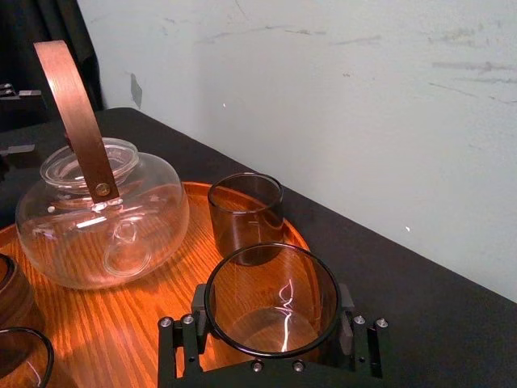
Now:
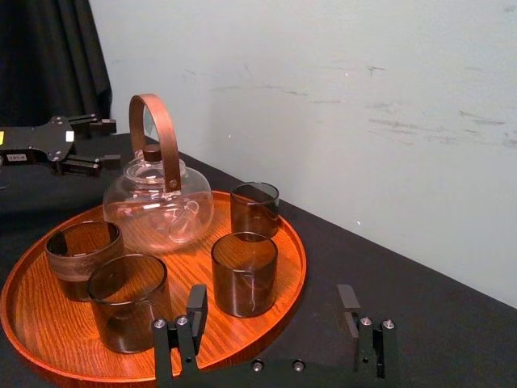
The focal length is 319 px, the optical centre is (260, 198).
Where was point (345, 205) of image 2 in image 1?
[384, 200]
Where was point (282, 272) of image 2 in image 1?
hidden
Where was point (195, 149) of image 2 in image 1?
[187, 124]
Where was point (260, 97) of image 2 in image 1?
[257, 46]
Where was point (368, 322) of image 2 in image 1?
on the gripper
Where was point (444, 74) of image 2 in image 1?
out of view
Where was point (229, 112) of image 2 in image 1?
[221, 72]
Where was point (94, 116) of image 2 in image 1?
[9, 87]
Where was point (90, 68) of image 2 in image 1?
[69, 31]
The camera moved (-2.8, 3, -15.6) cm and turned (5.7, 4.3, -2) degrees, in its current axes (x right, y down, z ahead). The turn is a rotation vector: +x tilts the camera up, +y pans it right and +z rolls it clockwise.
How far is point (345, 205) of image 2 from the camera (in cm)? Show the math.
Same point in image 1: (384, 200)
Lens distortion: small
Without the rotation = (384, 200) rotated by (-5.7, -4.3, 2) degrees = (357, 235)
Shift in y = 235 - 205 = 30 px
Pixels from centre = 235 - 198 = 37 px
Depth = (focal length · move down - pixels from centre · move ahead) / shift = (319 · 3 - 37 · (-15.6)) / 30 = (957 - (-577.2)) / 30 = 1534.2 / 30 = 51.1 cm
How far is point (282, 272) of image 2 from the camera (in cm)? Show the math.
Same point in image 1: hidden, so can't triangulate
Depth by eye ≈ 39.6 cm
